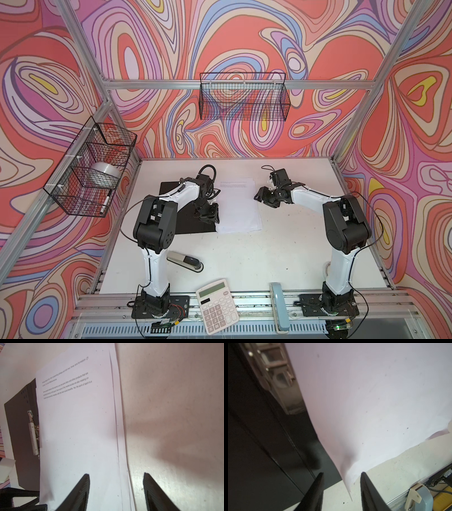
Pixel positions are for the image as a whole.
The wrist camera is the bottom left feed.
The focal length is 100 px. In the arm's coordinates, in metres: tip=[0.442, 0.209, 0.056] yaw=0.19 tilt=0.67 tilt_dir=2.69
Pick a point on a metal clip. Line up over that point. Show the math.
Metal clip: at (33, 436)
Where the gripper would land: (130, 462)
Gap right in the picture: about -0.228 m
Gap up in the picture: about 0.011 m
Picture right, in the arm's axes = (cos(yaw), sin(yaw)) = (cos(0.19), sin(0.19)) = (0.982, 0.189)
Picture up, in the arm's axes = (-sin(yaw), cos(yaw)) = (-0.189, 0.982)
Move = gap right * picture right + gap up * picture up = -0.228 * (0.982, 0.189) + 0.011 * (-0.189, 0.982) = (-0.226, -0.032) m
New position = tip + move = (0.442, 0.209) + (-0.226, -0.032) = (0.216, 0.177) m
Length of the move = sqrt((-0.226)^2 + (-0.032)^2) = 0.228 m
Already lined up (within 0.02 m)? 0.228 >= 0.02, so no
